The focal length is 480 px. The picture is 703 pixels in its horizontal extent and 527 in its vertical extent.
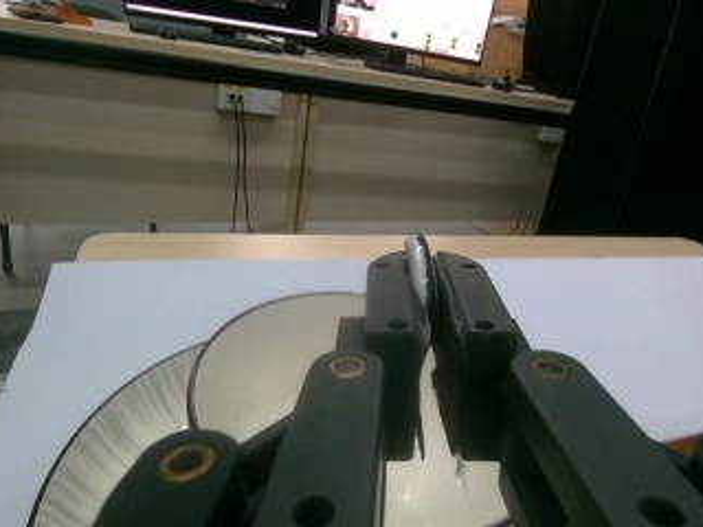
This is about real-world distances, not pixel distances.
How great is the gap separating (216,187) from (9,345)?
0.626 meters

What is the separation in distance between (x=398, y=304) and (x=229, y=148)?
132.0 centimetres

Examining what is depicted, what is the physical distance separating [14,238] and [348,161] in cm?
113.2

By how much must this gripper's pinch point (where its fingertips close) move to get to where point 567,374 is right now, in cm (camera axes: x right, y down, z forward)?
(1.6, 0.8, -4.6)

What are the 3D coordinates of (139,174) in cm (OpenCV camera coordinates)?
(-55.0, -23.1, 126.7)

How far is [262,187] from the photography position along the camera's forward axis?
4.639ft

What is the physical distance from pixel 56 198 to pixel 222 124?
45.2 centimetres

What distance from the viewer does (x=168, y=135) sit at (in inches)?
49.10

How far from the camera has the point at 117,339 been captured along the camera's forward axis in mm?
270

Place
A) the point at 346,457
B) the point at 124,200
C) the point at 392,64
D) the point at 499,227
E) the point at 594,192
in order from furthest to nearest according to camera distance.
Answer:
the point at 499,227
the point at 392,64
the point at 594,192
the point at 124,200
the point at 346,457

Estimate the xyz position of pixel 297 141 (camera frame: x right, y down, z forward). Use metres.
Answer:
(-0.154, -0.353, 1.391)

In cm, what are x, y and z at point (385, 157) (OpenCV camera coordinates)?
(11.1, -34.3, 153.4)

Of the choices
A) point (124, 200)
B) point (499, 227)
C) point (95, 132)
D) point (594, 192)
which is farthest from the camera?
point (499, 227)

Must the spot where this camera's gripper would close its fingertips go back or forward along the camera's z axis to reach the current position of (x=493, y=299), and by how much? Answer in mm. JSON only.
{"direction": "back", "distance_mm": 27}

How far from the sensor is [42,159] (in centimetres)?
117.2

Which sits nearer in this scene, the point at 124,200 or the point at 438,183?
the point at 124,200

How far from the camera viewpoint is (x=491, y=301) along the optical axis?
0.085 m

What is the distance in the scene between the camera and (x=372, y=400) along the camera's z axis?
6.4cm

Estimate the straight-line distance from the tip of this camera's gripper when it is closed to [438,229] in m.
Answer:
1.669

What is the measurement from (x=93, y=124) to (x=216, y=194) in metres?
0.338

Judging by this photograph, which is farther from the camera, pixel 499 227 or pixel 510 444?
pixel 499 227

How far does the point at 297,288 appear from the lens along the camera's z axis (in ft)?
1.136

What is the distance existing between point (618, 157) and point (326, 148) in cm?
87.4

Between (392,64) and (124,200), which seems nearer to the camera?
(124,200)

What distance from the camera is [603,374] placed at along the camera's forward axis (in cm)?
30.4

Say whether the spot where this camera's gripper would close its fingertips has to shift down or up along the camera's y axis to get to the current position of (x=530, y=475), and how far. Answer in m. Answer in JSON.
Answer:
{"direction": "down", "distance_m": 0.023}

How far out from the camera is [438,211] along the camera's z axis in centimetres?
171.0
